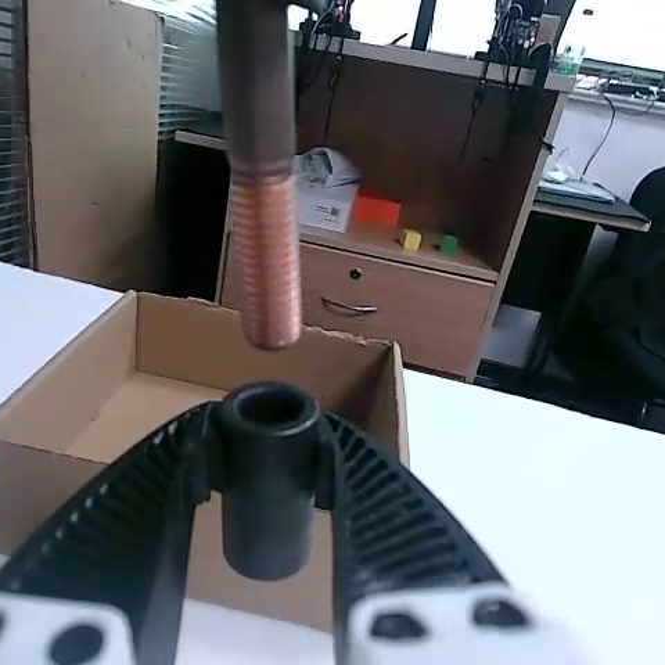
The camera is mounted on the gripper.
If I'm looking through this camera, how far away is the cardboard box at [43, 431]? 25.2 centimeters
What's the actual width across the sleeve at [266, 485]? 1.8 centimeters
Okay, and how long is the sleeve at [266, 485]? 4.1 centimeters
